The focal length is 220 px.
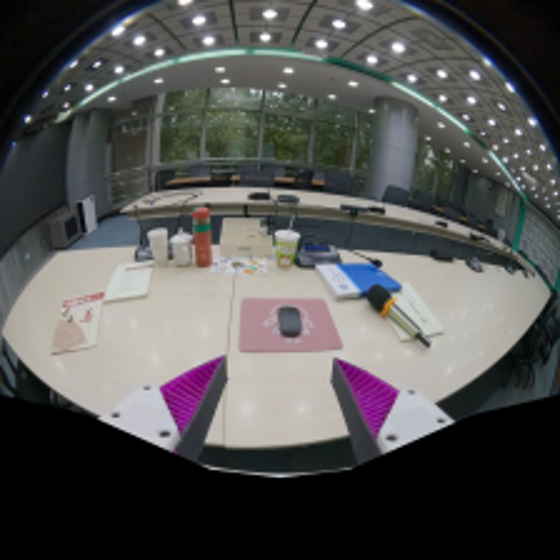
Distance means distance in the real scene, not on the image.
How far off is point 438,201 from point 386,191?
495.3 centimetres

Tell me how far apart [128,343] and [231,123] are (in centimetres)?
548.1

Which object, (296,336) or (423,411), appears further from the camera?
(296,336)

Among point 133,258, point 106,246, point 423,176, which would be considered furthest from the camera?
point 423,176

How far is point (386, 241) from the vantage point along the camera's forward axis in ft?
12.00

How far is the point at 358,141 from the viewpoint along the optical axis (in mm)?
4860

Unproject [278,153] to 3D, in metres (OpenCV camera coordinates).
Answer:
(-0.041, -3.161, 4.872)

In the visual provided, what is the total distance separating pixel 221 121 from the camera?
4098mm

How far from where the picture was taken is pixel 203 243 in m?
0.76

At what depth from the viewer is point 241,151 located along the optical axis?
4.65 m

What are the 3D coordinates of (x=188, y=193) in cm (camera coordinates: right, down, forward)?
(-99.8, -93.3, 211.0)

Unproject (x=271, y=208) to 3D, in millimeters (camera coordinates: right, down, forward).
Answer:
(-81, -624, 1869)

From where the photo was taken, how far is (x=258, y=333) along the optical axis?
21.35 inches

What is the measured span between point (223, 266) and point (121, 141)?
19.012 feet

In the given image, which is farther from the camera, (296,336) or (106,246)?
(106,246)

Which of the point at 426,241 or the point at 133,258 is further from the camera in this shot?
the point at 426,241

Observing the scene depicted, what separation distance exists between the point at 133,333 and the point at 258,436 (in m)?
0.41

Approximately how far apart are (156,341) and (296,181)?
302.6cm

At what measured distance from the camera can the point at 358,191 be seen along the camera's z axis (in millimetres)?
5432

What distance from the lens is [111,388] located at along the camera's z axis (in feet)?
1.05

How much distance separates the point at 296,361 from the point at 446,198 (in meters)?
9.07

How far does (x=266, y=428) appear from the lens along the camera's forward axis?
331 mm

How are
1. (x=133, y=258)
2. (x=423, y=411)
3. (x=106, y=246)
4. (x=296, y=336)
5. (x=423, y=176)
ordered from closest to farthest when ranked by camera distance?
(x=423, y=411), (x=296, y=336), (x=133, y=258), (x=106, y=246), (x=423, y=176)
